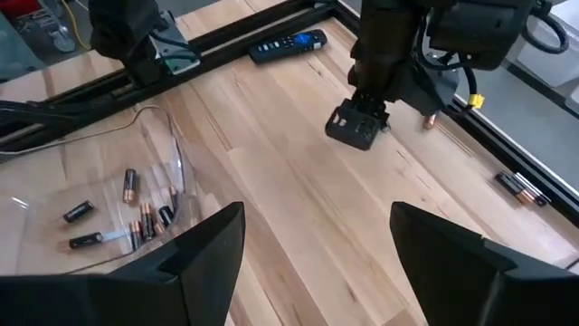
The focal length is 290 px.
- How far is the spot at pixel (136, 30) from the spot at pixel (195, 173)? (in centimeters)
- 20.5 cm
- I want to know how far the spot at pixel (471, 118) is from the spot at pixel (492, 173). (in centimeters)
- 8.7 cm
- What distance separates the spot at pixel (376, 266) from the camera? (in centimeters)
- 34.7 cm
